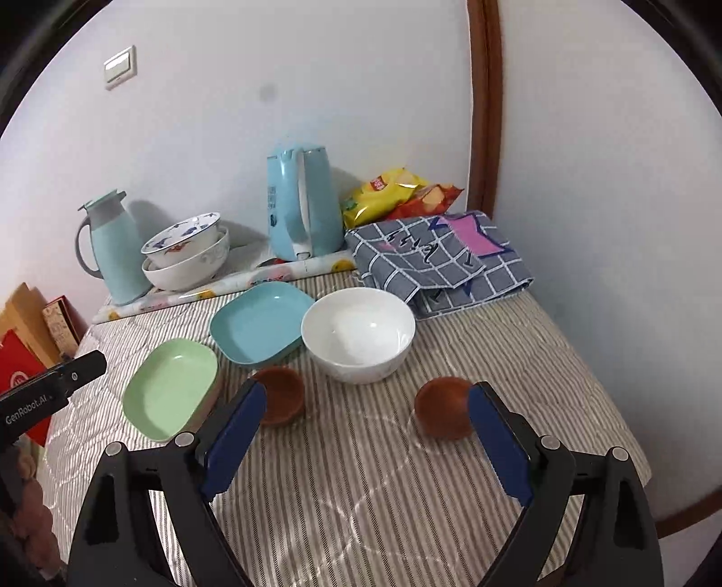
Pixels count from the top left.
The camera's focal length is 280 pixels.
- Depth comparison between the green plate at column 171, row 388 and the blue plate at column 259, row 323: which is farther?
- The blue plate.
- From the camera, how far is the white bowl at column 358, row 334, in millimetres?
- 331 mm.
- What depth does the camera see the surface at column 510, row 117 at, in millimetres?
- 438 mm.
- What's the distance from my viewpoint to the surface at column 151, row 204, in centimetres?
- 45.6 cm.
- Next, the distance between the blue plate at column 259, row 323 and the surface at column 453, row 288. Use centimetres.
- 27.9 cm.
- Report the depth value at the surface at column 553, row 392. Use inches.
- 10.6 in.
